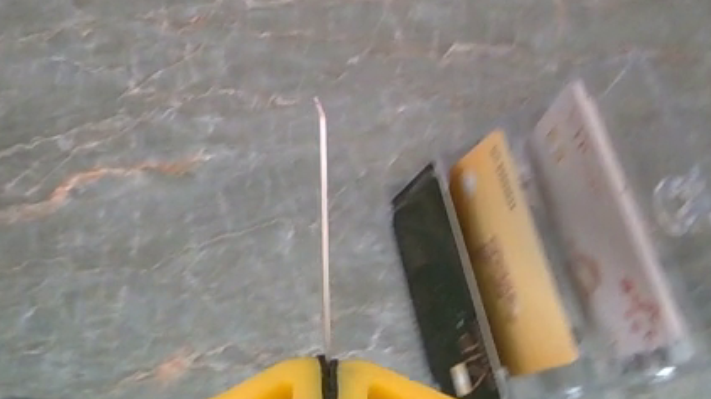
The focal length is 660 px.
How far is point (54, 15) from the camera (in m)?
0.392
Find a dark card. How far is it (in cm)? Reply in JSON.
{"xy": [438, 287], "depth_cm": 26.6}
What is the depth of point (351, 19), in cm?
35.8
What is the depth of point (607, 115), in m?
0.316
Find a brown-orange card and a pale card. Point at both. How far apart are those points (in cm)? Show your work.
Brown-orange card: at (514, 270), depth ~ 24.1 cm
Pale card: at (612, 244), depth ~ 21.4 cm
Gap in the image plane ~ 2.8 cm
Depth gap = 24.1 - 21.4 = 2.7 cm
Total distance = sqrt(gap in the image plane**2 + depth gap**2) = sqrt(2.8**2 + 2.7**2) = 3.9 cm
